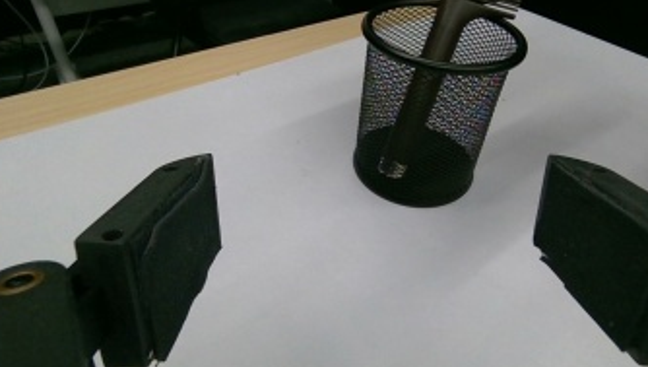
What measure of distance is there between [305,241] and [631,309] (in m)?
0.18

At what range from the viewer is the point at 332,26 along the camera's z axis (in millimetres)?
517

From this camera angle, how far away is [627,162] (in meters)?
0.30

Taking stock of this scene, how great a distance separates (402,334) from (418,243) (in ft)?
0.19

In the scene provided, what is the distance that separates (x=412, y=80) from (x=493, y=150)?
0.13m

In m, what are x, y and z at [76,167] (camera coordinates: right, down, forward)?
(-0.159, -0.010, 0.281)

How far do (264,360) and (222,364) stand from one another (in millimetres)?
19

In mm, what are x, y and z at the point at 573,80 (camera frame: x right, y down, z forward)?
(245, -101, 395)

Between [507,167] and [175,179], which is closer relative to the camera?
[175,179]

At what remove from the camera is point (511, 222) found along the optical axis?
0.838 ft

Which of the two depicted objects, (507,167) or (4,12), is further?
(4,12)

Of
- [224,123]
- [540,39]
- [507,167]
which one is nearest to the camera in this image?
[507,167]

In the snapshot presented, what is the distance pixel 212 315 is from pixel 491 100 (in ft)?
0.59

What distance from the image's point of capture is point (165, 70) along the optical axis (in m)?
0.42

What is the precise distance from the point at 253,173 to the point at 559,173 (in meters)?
0.21

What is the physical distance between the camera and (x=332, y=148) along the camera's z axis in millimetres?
304

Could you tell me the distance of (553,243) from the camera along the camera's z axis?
95 mm

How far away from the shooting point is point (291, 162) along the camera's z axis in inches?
11.50

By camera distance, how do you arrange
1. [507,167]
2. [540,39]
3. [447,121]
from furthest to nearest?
[540,39] → [507,167] → [447,121]

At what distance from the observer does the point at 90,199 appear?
0.856 ft

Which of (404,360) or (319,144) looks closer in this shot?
(404,360)

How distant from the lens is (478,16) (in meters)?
0.24

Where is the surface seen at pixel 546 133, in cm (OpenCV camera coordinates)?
(18.0, -4.1, 32.8)
